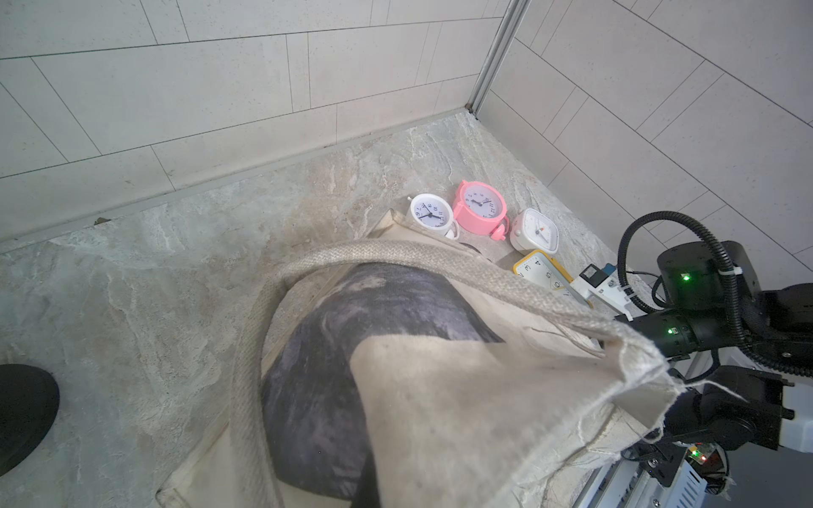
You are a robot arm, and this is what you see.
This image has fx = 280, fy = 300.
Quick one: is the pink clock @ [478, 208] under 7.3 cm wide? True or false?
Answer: false
